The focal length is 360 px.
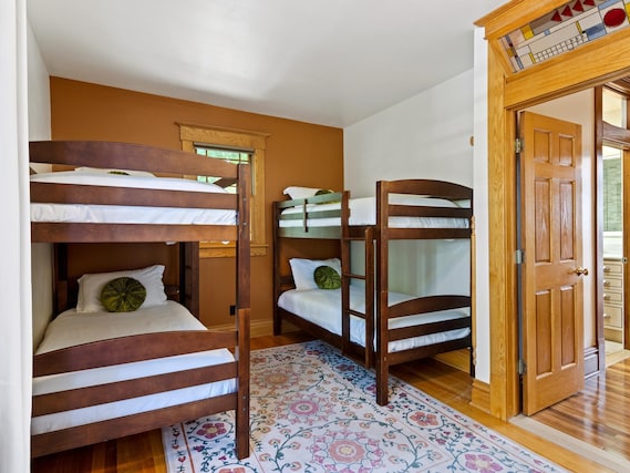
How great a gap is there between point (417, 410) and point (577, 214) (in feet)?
6.01

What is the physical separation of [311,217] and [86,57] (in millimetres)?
2206

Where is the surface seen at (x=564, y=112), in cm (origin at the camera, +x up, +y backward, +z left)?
(96, -271, -192)

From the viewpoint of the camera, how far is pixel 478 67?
2.36 metres

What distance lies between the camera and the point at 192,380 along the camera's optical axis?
5.84 ft

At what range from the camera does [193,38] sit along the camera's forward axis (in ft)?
8.18

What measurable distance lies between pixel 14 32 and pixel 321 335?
273 cm

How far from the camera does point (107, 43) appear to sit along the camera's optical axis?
8.48 ft

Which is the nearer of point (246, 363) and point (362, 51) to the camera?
point (246, 363)

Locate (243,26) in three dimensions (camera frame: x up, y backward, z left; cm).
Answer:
(138, -234, 47)

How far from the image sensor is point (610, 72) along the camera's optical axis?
1.72 metres

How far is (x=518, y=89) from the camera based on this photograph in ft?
6.93

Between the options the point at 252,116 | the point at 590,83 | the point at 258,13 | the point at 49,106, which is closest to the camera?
the point at 590,83

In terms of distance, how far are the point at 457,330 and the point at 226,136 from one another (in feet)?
9.73

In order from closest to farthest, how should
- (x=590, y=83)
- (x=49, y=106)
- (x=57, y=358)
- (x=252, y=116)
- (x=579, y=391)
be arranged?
(x=57, y=358) → (x=590, y=83) → (x=579, y=391) → (x=49, y=106) → (x=252, y=116)

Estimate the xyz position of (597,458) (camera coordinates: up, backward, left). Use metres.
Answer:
(-1.15, -1.82, -1.47)

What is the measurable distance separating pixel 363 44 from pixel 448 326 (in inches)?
85.5

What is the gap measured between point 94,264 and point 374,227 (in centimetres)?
260

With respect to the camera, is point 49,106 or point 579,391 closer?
point 579,391

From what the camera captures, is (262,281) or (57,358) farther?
(262,281)

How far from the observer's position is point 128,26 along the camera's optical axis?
2348mm

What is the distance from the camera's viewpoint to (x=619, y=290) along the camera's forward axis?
356 centimetres

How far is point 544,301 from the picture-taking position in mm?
2350
